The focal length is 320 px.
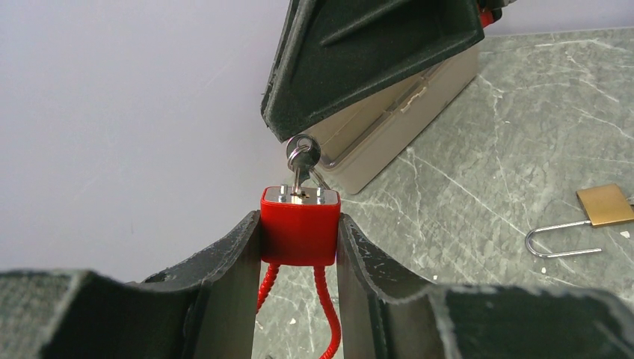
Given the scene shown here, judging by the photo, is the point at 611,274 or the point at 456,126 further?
the point at 456,126

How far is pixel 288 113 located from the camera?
0.12m

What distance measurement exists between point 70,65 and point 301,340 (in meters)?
0.58

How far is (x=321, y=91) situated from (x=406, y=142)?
1.934ft

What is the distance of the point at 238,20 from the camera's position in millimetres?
652

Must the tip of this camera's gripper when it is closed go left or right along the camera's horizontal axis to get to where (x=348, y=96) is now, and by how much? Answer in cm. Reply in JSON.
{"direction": "right", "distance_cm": 1.8}

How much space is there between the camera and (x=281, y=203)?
130 millimetres

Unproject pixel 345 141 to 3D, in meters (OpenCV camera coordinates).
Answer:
(0.054, -0.075, 0.606)

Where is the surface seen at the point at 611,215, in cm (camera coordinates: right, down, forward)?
(38.9, 4.4, 42.1)

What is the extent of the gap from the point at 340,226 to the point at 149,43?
591 mm

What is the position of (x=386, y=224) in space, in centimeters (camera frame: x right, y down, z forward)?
(13.0, 7.9, 60.2)

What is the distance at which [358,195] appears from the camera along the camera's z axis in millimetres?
676

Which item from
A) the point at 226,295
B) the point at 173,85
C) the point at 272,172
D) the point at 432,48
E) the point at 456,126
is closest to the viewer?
the point at 226,295

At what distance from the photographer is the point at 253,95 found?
715 millimetres

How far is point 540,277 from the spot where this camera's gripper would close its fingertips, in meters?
0.43

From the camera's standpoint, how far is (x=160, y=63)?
1.907 feet

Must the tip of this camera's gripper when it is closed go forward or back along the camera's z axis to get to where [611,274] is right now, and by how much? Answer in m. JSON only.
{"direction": "forward", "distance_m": 0.246}

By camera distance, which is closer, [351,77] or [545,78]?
[351,77]

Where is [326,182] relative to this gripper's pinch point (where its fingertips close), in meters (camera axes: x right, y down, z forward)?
(0.030, -0.015, 0.595)

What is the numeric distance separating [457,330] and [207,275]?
60 mm

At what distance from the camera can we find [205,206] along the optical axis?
2.328 ft

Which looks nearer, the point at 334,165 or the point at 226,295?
the point at 226,295

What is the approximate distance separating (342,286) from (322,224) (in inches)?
1.14

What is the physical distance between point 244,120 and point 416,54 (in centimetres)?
63.6

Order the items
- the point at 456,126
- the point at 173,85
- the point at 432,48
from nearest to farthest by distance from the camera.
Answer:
the point at 432,48, the point at 173,85, the point at 456,126

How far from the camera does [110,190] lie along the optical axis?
1.900ft

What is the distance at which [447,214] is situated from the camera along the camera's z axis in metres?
0.55
